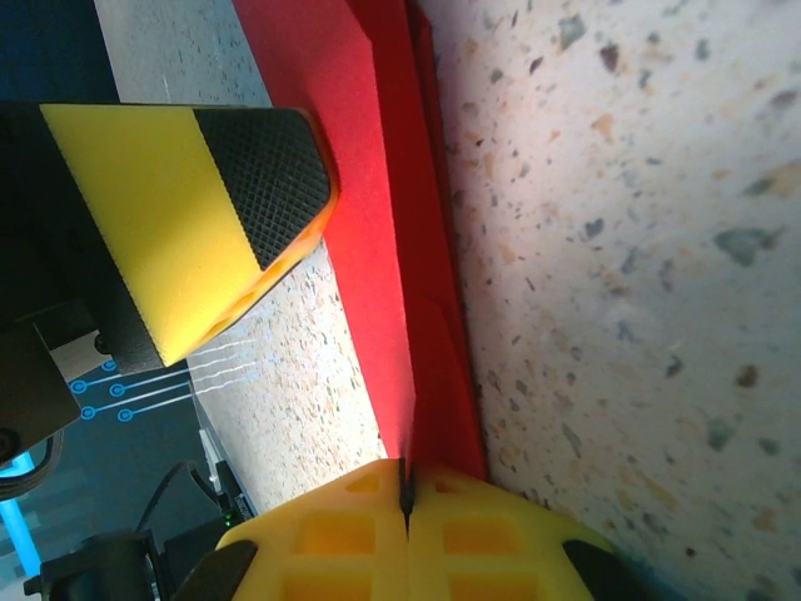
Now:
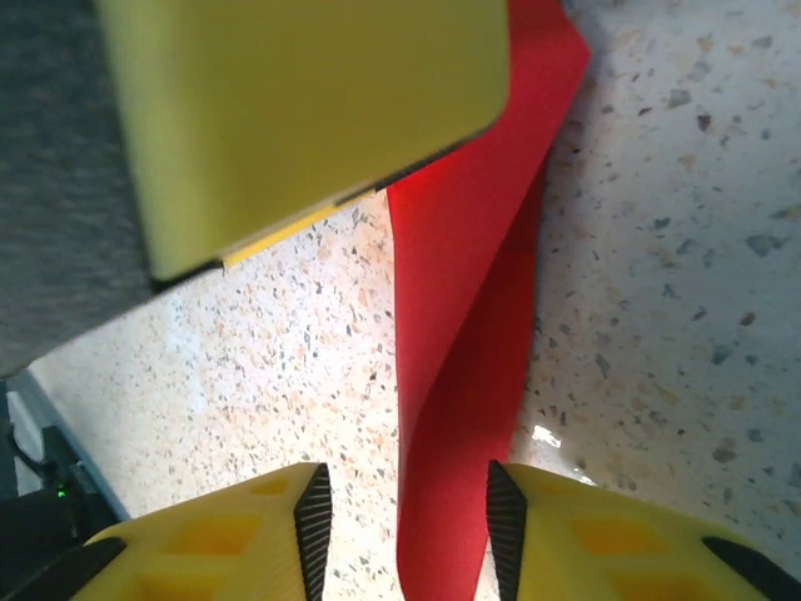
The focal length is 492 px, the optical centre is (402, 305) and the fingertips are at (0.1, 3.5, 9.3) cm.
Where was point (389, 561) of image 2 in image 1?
out of view
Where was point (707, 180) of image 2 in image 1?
[636, 150]
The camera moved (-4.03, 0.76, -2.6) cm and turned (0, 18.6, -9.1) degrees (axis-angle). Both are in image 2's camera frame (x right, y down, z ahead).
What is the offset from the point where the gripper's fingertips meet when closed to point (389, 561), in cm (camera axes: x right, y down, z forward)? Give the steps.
In image 1: out of view, so can't triangulate
Depth ≈ 14.3 cm
Right of the camera = (x − centre x) × depth / focal length = (389 − 402) × 14.3 / 492 = -0.4 cm
Down from the camera = (y − centre y) × depth / focal length = (561 − 305) × 14.3 / 492 = 7.4 cm
From the fingertips = (right, down, depth) − fingertips = (-0.4, 7.4, 14.3) − (0.1, 3.5, 9.3) = (-0.5, 3.9, 5.0) cm
Between the fingers? no
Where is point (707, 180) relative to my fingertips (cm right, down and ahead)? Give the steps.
In image 1: (636, 150)
Lens distortion: small
Without the rotation = (636, 150) rotated by (0, -18.6, 9.1) degrees = (480, 188)
Disparity in x = 480 − 707 = -227 px
Pixels from centre = 480 − 402 = 78 px
Depth = (focal length × move right − pixels from centre × move ahead) / disparity = (492 × (-4.03) − 78 × (-2.6)) / (-227) = (-1982.76 − (-202.8)) / (-227) = -1779.96 / (-227) = 7.8 cm
Right of the camera = (x − centre x) × depth / focal length = (707 − 402) × 7.8 / 492 = 4.8 cm
Down from the camera = (y − centre y) × depth / focal length = (180 − 305) × 7.8 / 492 = -2.0 cm
From the fingertips = (right, down, depth) − fingertips = (4.8, -2.0, 7.8) − (0.1, 3.5, 9.3) = (4.7, -5.5, -1.5) cm
Between the fingers? no
